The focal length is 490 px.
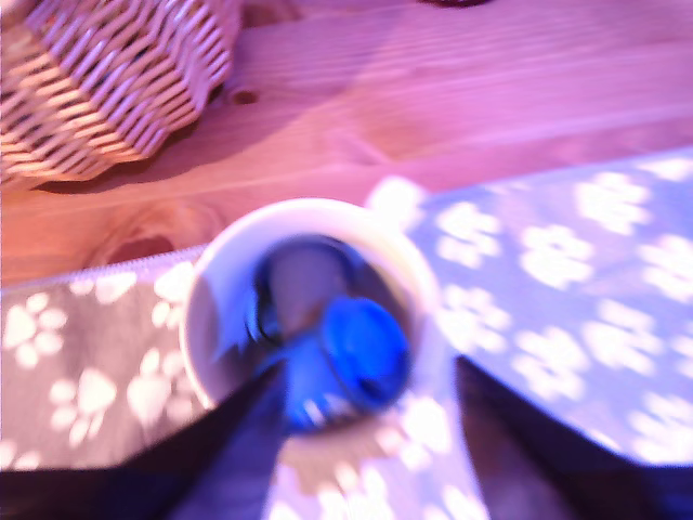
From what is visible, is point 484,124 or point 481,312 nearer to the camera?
point 481,312

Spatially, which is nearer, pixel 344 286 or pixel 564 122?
pixel 344 286

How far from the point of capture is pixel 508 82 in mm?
318

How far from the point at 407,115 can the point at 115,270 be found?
0.654 feet

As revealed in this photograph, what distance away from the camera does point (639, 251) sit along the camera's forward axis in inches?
11.24

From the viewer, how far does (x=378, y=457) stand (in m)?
0.257

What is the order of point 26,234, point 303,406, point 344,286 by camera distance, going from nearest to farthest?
point 303,406
point 344,286
point 26,234

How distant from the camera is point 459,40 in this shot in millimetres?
326

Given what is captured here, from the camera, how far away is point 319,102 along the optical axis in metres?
0.314

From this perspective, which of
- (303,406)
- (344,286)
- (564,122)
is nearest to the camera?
(303,406)

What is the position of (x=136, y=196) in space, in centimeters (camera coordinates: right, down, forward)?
(-12.9, -4.1, 29.6)

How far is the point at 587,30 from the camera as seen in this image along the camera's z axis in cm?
32.8

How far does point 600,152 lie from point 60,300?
1.084ft

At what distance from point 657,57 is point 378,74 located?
18.5 cm

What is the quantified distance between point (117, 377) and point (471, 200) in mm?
224

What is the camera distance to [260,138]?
1.009 feet

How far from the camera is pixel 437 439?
0.853 ft

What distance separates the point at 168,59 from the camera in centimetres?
22.2

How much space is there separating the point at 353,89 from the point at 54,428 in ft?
0.858

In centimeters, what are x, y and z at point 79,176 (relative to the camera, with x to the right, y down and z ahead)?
(-13.2, -4.3, 24.0)

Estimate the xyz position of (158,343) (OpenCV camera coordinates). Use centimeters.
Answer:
(-10.4, 4.4, 26.8)

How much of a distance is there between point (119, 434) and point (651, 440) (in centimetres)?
27.9

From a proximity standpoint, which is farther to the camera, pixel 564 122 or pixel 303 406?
pixel 564 122
